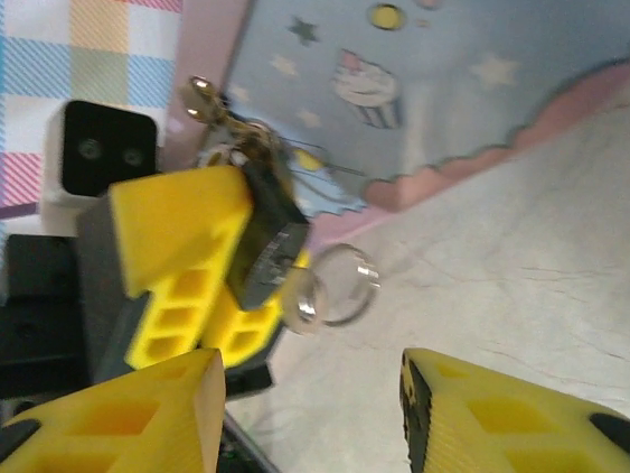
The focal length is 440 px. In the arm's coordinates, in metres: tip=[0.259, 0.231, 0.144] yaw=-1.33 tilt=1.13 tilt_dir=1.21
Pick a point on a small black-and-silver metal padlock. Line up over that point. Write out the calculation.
Small black-and-silver metal padlock: at (266, 231)
Going straight down, the gripper lands at: (624, 312)
Gap right in the image ≈ -0.017 m
Gap up in the image ≈ 0.030 m
Image right, in the arm's axes = (cos(yaw), sin(yaw)) = (cos(-1.33), sin(-1.33)) = (0.238, -0.971)
Image up, in the arm's axes = (-sin(yaw), cos(yaw)) = (0.971, 0.238)
Move = gap right · image right + gap up · image up = -0.017 · (0.238, -0.971) + 0.030 · (0.971, 0.238) = (0.025, 0.024) m
Goal = tip + move = (0.259, 0.231) + (0.025, 0.024) = (0.284, 0.255) m
Distance to move = √(0.025² + 0.024²) = 0.035 m
Lined up before moving (within 0.02 m)? 0.035 ≥ 0.02, so no
